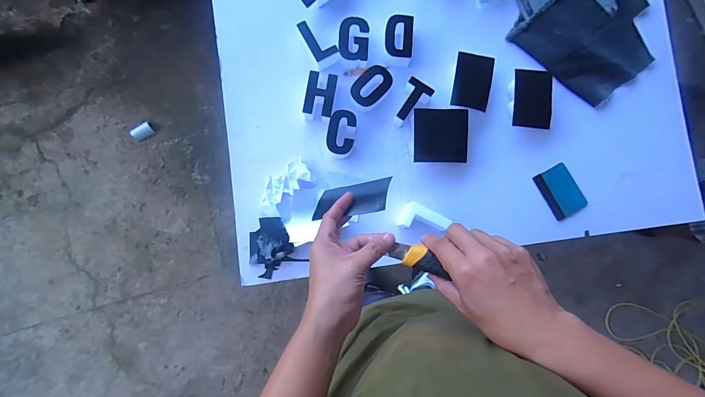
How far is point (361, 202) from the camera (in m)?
0.459
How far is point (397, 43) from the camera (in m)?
0.643
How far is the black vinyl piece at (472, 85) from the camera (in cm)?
65.2
